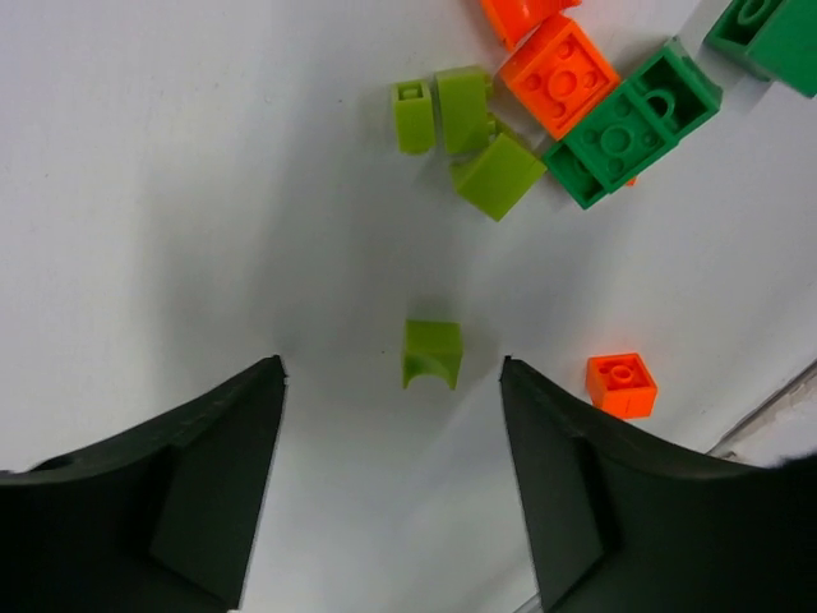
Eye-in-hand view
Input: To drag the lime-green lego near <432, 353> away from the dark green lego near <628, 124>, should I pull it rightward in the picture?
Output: No
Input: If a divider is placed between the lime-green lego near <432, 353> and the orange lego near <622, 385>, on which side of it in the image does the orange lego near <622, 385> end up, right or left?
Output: Right
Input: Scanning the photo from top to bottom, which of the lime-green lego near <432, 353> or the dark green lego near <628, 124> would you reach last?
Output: The lime-green lego
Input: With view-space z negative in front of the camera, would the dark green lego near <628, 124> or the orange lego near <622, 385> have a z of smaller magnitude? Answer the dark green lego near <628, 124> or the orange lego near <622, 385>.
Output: The dark green lego
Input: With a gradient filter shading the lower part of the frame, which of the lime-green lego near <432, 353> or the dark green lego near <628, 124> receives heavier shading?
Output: The lime-green lego
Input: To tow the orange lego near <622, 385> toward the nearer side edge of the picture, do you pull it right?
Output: Yes
